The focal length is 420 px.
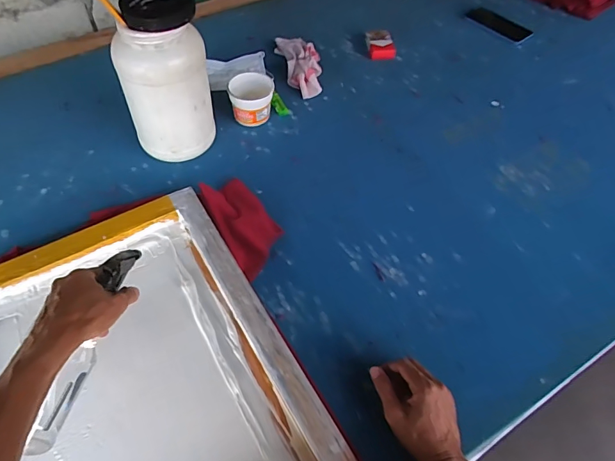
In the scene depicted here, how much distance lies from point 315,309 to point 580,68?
2.890ft

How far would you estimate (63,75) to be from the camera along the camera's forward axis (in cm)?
99.5

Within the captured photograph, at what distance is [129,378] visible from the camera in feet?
1.860

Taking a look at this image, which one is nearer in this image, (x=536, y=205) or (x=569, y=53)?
(x=536, y=205)

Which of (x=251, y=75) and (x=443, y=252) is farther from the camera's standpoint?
(x=251, y=75)

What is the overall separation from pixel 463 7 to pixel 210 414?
126.9cm

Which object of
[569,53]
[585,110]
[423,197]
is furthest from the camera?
[569,53]

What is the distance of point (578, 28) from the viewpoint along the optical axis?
3.762 feet

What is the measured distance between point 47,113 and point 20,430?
78.6 cm

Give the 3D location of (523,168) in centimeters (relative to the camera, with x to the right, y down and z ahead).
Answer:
(43.0, -12.4, 87.3)

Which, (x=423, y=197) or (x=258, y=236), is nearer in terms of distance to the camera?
(x=258, y=236)

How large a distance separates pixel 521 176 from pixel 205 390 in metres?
0.713

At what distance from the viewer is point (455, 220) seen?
78.1cm

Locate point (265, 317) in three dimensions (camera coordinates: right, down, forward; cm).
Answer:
(-6.2, 12.6, 59.8)

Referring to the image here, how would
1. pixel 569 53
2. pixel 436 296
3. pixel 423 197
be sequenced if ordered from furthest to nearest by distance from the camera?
1. pixel 569 53
2. pixel 423 197
3. pixel 436 296

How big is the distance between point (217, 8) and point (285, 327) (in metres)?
0.969

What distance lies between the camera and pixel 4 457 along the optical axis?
1.007 feet

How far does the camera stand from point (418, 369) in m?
0.553

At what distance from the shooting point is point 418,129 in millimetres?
919

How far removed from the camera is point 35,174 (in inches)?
30.33

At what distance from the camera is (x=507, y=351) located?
64.0cm

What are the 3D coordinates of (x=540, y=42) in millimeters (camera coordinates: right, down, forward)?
(595, -483, 1125)

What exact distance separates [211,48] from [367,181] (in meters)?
0.544
